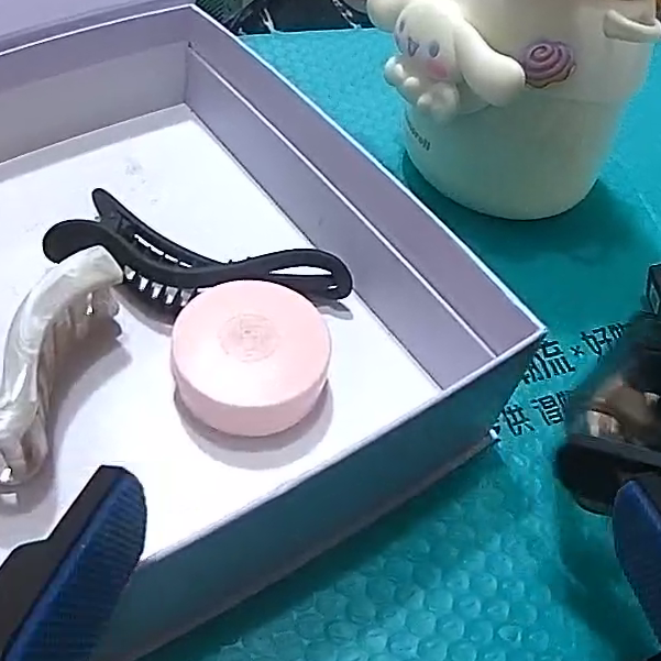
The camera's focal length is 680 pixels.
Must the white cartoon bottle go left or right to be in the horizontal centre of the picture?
Left
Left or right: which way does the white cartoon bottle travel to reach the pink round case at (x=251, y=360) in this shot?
Left
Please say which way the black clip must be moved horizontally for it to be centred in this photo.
Right
